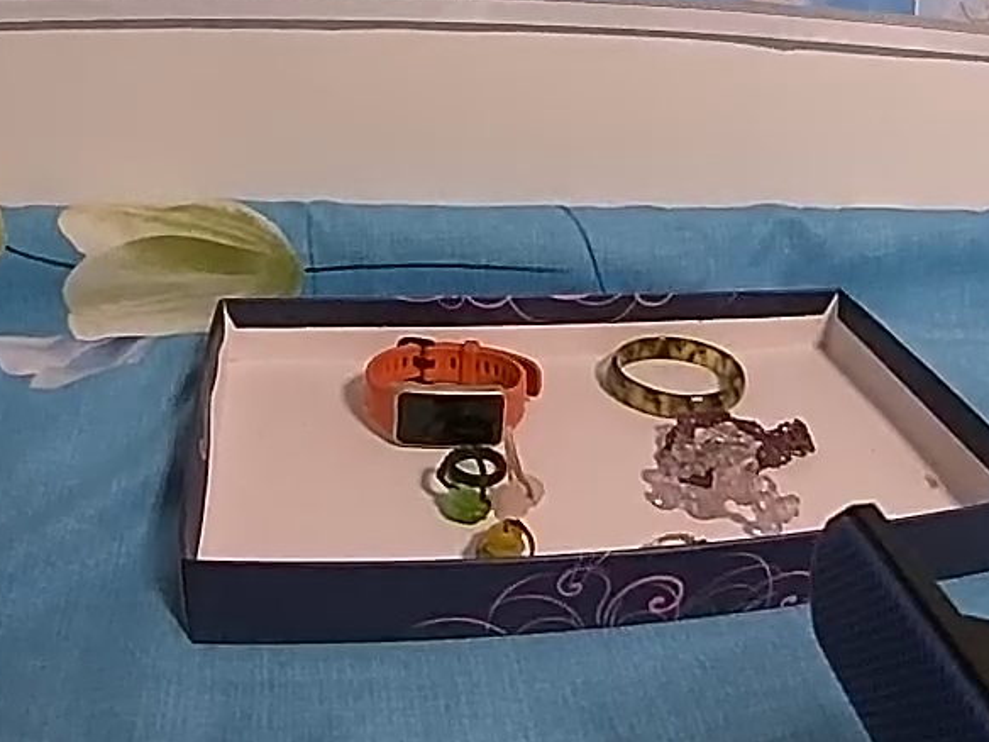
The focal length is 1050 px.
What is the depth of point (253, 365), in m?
0.448
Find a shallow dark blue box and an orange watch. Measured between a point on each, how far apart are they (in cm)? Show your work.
Shallow dark blue box: pixel (300, 468), depth ≈ 37.8 cm
Orange watch: pixel (424, 392), depth ≈ 38.8 cm
Gap in the image plane ≈ 5.3 cm
Depth gap = 38.8 − 37.8 = 1.0 cm
Total distance = √(gap in the image plane² + depth gap²) = √(5.3² + 1.0²) = 5.4 cm
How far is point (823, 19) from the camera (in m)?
0.523
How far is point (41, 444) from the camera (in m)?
0.383
